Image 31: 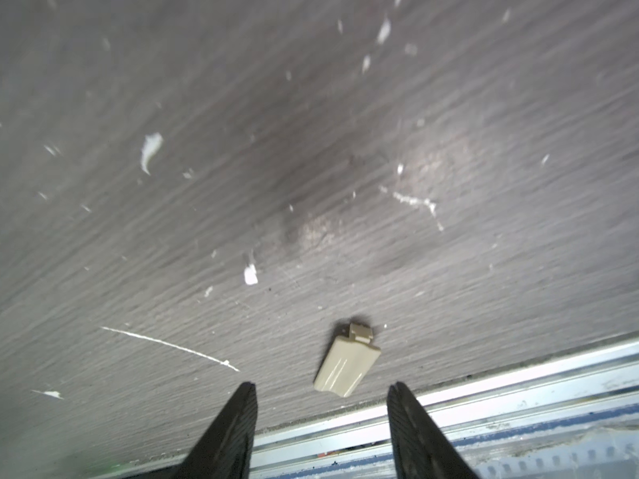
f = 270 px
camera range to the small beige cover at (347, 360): 14.1 cm
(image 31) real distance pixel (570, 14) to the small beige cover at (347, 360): 14.7 cm
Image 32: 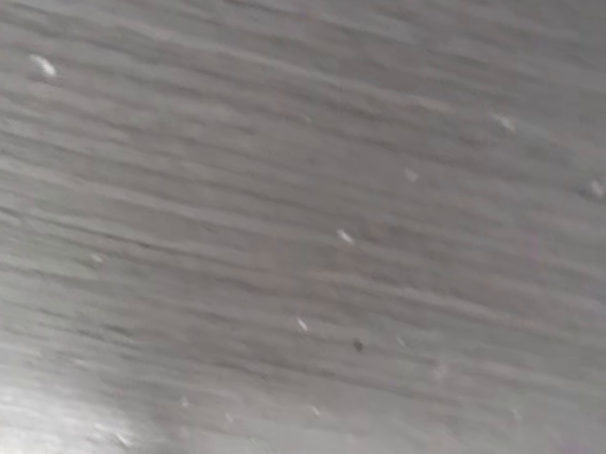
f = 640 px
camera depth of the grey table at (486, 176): 14.7 cm
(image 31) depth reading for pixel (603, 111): 8.4 cm
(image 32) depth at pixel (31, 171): 12.4 cm
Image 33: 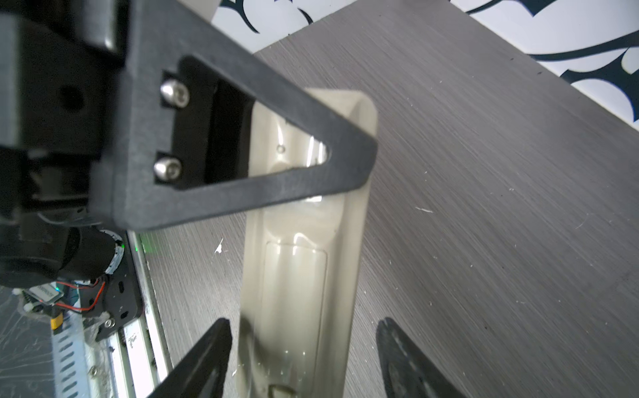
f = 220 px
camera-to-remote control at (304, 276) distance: 8.2 cm
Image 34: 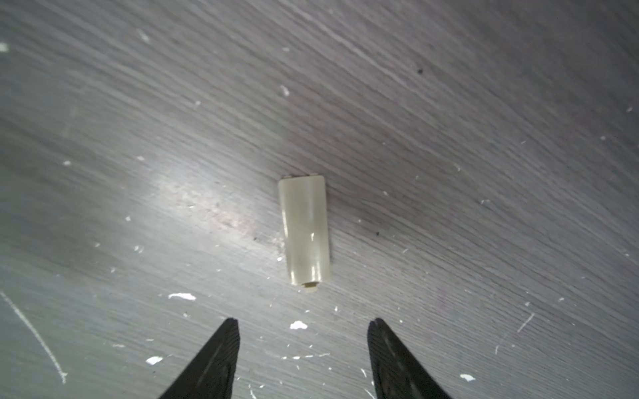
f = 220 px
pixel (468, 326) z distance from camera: 15.1 cm
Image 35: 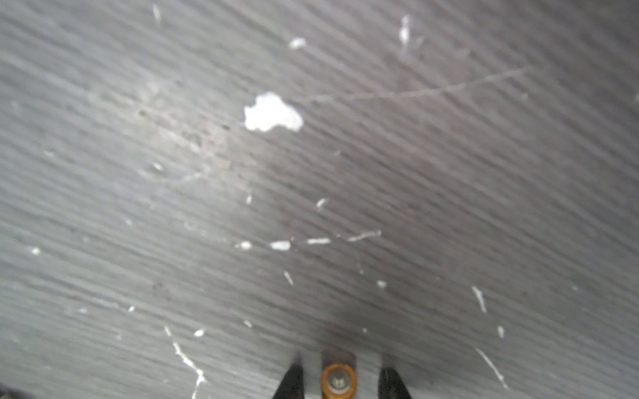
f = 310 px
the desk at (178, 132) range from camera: 6.5 cm
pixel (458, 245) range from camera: 7.0 cm
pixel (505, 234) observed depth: 6.8 cm
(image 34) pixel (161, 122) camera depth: 10.5 cm
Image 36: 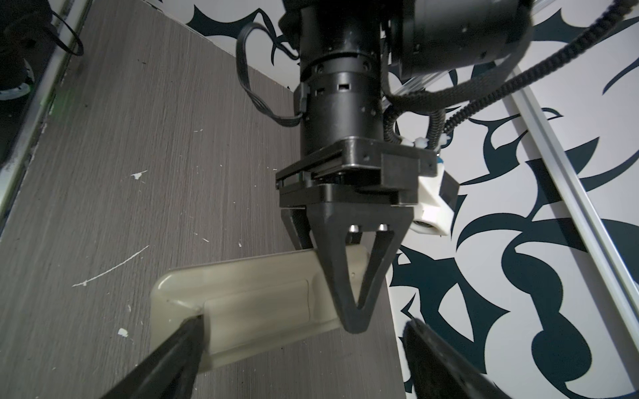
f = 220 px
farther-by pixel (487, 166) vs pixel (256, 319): 42.2 cm
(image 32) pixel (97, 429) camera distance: 13.2 cm
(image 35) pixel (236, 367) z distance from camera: 9.5 cm
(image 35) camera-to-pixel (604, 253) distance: 6.7 cm
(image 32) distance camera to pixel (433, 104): 14.3 cm
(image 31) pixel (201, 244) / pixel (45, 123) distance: 6.5 cm
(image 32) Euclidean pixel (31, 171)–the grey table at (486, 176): 9.4 cm
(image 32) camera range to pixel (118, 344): 13.2 cm
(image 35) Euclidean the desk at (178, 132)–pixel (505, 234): 7.3 cm
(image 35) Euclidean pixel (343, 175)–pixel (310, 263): 2.3 cm
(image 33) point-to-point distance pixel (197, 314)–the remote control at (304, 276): 27.4 cm
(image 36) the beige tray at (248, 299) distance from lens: 11.7 cm
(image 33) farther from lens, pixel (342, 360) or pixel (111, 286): Pixel (111, 286)
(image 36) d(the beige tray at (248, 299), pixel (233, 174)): 33.9 cm
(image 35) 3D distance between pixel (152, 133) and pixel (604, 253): 10.2 cm
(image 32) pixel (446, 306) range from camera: 14.8 cm
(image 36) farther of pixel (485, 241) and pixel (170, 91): Pixel (485, 241)
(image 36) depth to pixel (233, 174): 42.5 cm
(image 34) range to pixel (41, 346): 15.2 cm
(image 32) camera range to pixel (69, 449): 13.1 cm
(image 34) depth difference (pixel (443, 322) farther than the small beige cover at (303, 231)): 2.5 cm
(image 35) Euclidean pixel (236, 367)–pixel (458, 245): 7.3 cm
